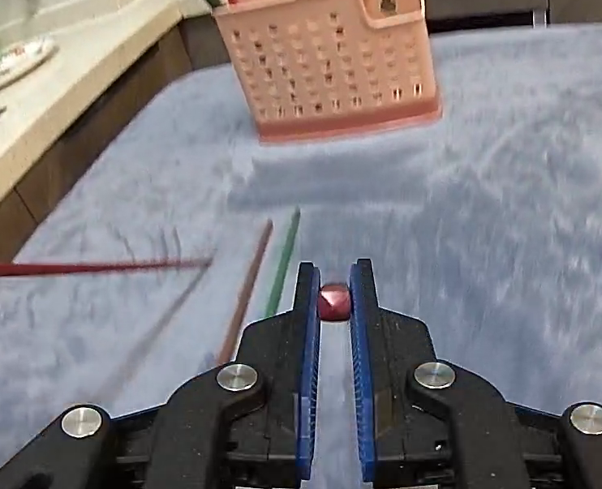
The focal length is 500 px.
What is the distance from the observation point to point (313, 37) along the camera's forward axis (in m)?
0.406

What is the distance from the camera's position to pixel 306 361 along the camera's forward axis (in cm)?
8.5

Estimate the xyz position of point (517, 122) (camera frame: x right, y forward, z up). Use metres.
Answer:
(0.191, 0.406, 0.103)

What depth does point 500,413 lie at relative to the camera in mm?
66

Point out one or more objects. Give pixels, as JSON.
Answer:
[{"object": "red chopstick", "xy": [334, 302]}]

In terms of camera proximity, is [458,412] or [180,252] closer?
[458,412]

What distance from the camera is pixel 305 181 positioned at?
0.431m

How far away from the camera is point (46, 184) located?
59.0 centimetres

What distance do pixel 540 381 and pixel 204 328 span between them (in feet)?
0.709

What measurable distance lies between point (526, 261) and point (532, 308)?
0.038 m

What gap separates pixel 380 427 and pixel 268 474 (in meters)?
0.018

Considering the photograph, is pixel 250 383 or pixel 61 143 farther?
pixel 61 143

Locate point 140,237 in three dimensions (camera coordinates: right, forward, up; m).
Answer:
(-0.143, 0.435, 0.003)

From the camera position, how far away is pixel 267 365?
84mm

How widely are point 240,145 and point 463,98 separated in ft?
0.755

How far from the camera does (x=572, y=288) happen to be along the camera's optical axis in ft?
0.897

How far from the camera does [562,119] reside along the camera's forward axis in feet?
1.282
